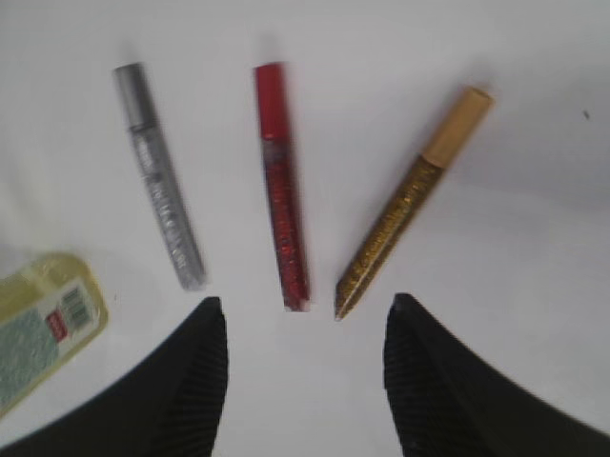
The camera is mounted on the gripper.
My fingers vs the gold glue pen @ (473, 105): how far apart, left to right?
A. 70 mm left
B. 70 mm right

B

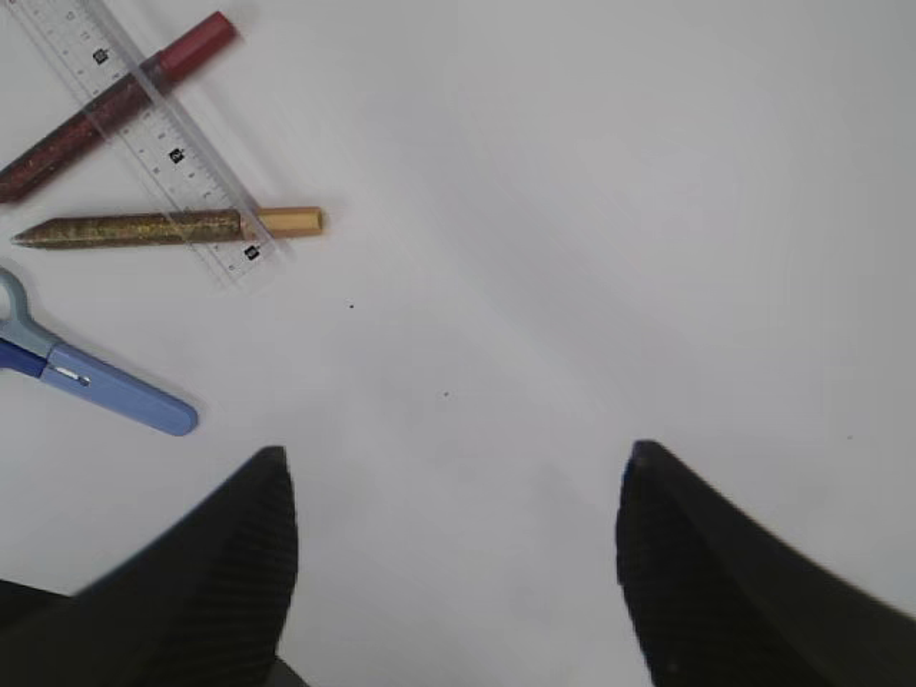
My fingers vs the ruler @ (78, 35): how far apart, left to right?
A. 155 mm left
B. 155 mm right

A

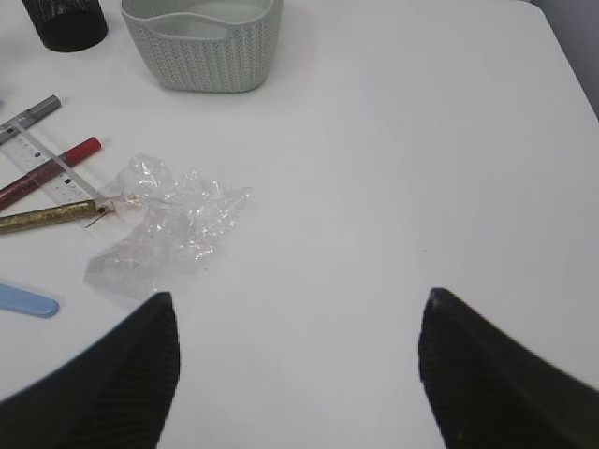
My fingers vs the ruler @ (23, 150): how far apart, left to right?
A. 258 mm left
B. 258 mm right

A

